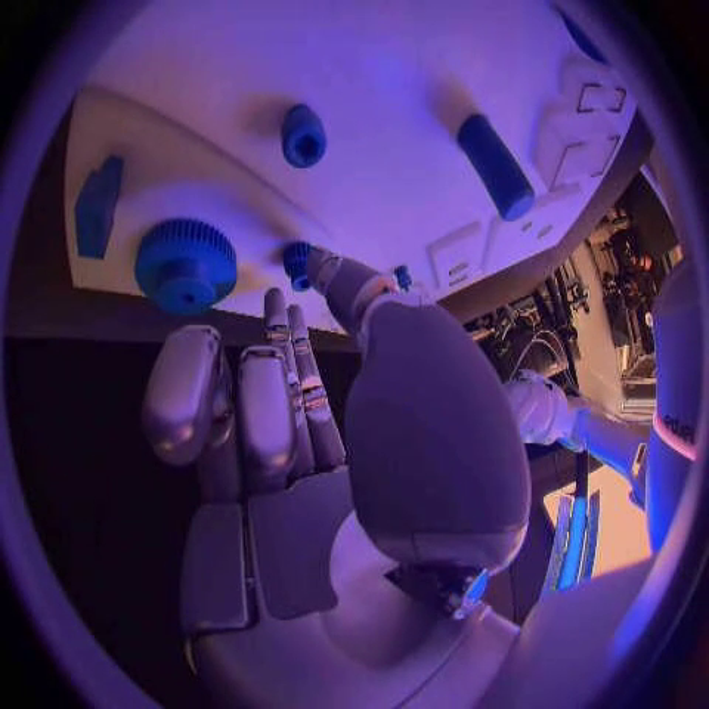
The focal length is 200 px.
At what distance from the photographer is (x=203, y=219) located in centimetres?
7.2

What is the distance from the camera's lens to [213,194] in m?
0.06

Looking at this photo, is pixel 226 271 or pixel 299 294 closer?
pixel 226 271

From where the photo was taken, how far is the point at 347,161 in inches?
2.79

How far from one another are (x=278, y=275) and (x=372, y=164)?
0.09 meters

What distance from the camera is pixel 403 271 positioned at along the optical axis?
0.18 metres

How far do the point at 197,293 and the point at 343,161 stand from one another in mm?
91

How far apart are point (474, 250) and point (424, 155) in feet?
0.47

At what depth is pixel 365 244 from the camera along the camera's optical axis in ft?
0.44

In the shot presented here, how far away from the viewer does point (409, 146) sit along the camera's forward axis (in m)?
0.07

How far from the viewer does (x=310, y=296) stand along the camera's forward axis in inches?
7.20

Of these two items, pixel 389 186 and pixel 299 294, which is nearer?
pixel 389 186

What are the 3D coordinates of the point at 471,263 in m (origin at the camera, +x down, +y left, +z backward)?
(-0.088, -0.150, -0.204)

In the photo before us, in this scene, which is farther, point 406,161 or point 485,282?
point 485,282

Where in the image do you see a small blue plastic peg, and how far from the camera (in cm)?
[302, 265], 11.2 cm

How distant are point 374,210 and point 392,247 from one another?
47 millimetres

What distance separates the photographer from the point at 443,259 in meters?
0.18

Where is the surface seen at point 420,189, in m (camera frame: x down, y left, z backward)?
(-0.073, -0.040, -0.093)
